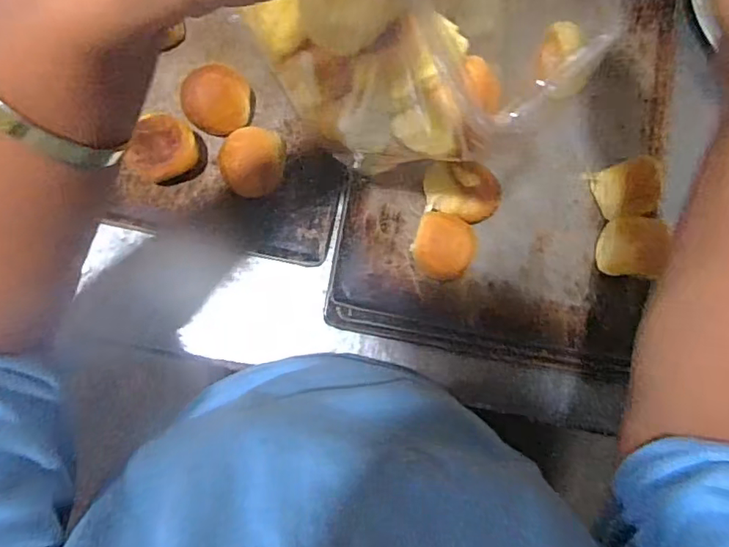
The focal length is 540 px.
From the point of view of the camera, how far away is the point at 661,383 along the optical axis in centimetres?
32.7

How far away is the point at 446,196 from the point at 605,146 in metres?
0.218

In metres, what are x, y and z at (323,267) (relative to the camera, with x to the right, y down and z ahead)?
(-0.038, -0.006, 0.506)

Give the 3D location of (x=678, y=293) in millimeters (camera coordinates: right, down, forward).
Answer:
(186, 12, 317)

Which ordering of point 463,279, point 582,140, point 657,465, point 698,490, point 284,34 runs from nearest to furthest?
point 698,490 → point 657,465 → point 284,34 → point 463,279 → point 582,140

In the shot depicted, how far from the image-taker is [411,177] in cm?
52.7

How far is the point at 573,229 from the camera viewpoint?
1.816 feet

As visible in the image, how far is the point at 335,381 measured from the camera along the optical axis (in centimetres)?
38.6

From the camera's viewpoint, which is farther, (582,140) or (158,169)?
(582,140)

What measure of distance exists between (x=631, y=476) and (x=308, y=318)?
0.296 meters

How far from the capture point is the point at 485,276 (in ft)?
1.734

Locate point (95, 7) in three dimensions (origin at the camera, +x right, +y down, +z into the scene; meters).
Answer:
(-0.074, -0.073, 0.147)

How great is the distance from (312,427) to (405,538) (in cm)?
8.2

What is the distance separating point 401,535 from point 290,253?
303 mm

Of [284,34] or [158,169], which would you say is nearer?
[284,34]

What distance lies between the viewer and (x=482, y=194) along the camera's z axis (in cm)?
49.9

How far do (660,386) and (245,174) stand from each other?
1.162 ft

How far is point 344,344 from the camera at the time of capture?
511 mm

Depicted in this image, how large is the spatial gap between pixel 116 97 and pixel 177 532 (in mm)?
172

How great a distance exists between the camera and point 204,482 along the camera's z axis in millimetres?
248

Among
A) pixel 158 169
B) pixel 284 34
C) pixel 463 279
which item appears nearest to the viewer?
pixel 284 34

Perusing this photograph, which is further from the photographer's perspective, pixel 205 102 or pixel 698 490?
pixel 205 102

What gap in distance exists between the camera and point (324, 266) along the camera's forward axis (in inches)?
19.92
